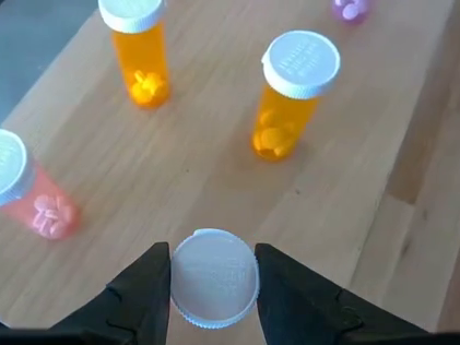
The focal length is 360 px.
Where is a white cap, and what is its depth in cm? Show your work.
Position in the image: (213, 260)
Edge pixels: (215, 229), (215, 328)
Size in pixels = 328 − 229 = 99 px
Physical size ≈ 2.7 cm
Distance from the camera = focal length × physical size / size in pixels = 360 × 2.7 / 99 = 9.8 cm
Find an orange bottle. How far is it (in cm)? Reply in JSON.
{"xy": [301, 60], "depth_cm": 12.7}
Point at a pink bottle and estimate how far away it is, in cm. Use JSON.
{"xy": [0, 179], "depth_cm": 11.3}
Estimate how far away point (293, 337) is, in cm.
7.6
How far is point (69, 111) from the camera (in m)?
0.196
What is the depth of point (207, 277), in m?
0.100
